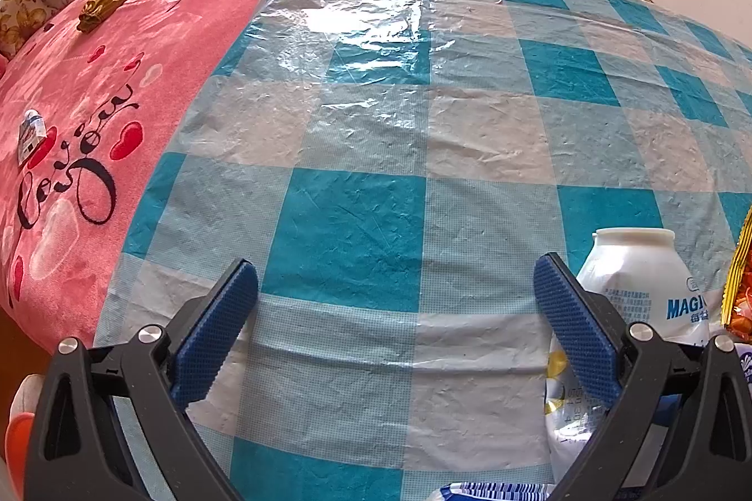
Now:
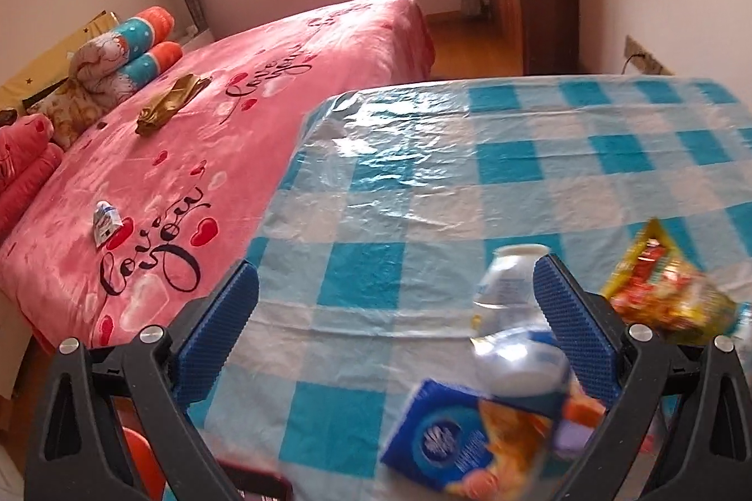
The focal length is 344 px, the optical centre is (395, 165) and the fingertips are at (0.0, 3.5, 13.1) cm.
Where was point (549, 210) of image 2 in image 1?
[635, 152]
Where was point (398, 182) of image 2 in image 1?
[407, 74]
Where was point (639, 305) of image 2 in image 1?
out of view
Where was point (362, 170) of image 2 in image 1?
[347, 52]
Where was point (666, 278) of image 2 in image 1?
out of view
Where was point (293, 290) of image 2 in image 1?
[219, 256]
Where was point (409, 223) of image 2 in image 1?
[430, 143]
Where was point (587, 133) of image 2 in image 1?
[653, 61]
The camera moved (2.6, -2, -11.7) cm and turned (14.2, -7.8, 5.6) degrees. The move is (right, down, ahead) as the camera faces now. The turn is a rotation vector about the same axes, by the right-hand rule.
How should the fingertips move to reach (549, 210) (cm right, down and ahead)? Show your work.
In image 1: (635, 152)
Lens distortion: too large to triangulate
Depth ≈ 24.5 cm
Right of the camera ≈ 11.9 cm
Down from the camera ≈ 3.5 cm
From the fingertips = (right, down, depth) − fingertips = (11.9, 3.5, 24.5) − (0.0, 3.5, 13.1) = (11.9, 0.0, 11.4) cm
Is that point where the fingertips would close? no
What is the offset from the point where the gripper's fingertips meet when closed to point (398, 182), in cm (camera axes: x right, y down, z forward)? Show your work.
In image 1: (407, 74)
Lens distortion: small
Corrected for the turn = (407, 74) rotated by (-14.2, 7.8, -5.6) degrees = (449, 158)
Parallax in x = 449 − 398 = 51 px
Pixels from centre = 449 − 395 = 54 px
Depth = (focal length × move right − pixels from centre × move ahead) / parallax = (344 × 2.6 − 54 × (-11.7)) / 51 = (894.4 − (-631.8)) / 51 = 1526.2 / 51 = 29.9 cm
Right of the camera = (x − centre x) × depth / focal length = (398 − 395) × 29.9 / 344 = 0.3 cm
Down from the camera = (y − centre y) × depth / focal length = (182 − 165) × 29.9 / 344 = 1.5 cm
From the fingertips = (right, down, depth) − fingertips = (0.3, 1.5, 29.9) − (0.0, 3.5, 13.1) = (0.3, -2.0, 16.8) cm
Is that point where the fingertips would close? no
